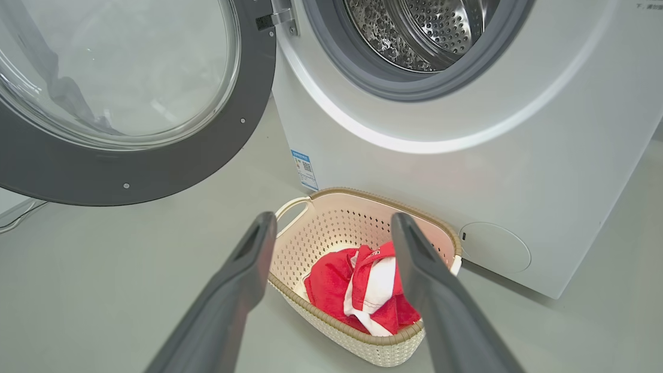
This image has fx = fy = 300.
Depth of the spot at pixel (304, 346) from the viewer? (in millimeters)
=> 475mm.
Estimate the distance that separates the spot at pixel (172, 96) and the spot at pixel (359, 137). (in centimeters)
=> 30.5cm.
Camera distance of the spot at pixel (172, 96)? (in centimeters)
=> 44.2cm.
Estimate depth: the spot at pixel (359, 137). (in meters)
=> 0.527m.
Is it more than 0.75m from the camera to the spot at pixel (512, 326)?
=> No.
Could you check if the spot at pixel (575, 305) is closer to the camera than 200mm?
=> No.
